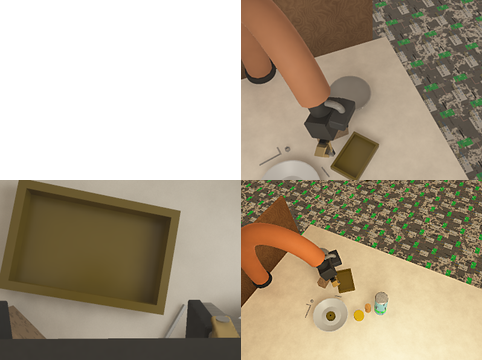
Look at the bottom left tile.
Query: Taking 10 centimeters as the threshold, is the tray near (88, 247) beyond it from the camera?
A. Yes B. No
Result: A. Yes
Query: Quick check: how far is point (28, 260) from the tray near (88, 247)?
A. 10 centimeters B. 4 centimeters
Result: B. 4 centimeters
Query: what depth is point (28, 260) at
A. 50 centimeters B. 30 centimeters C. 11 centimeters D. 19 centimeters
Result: D. 19 centimeters
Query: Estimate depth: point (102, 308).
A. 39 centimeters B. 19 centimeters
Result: B. 19 centimeters
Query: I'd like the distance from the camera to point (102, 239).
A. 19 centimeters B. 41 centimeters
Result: A. 19 centimeters
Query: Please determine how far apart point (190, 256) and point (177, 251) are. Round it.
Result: 1 centimeter
